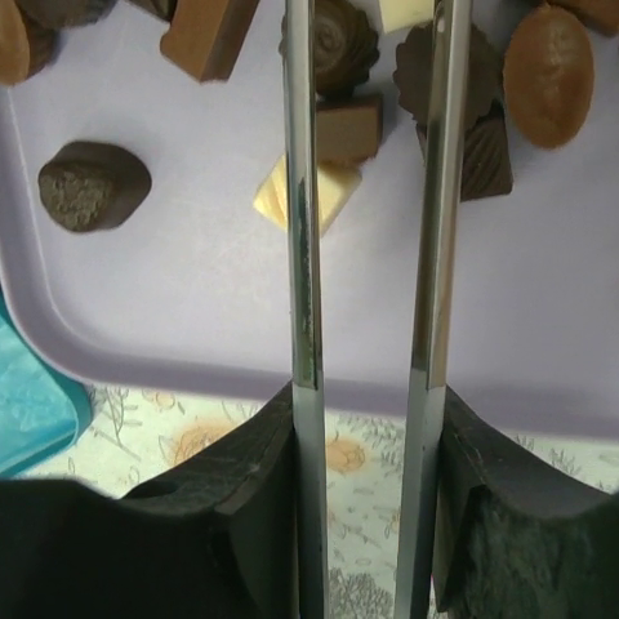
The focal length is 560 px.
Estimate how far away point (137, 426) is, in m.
0.245
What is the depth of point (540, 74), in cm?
15.1
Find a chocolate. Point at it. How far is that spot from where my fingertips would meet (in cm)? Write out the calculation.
Where the fingertips would meet: pixel (368, 384), depth ≈ 14.9 cm
Chocolate: pixel (94, 179), depth ≈ 17.8 cm
Ahead = object depth − fingertip depth = 17.8 − 14.9 = 2.9 cm
Right of the fingertips ≈ -8.8 cm
Down from the fingertips ≈ -6.2 cm
Total distance = √(ahead² + right² + down²) = √(2.9² + (-8.8)² + (-6.2)²) = 11.1 cm
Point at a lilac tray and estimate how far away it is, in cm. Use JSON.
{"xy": [151, 302], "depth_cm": 21.3}
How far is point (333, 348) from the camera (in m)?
0.213
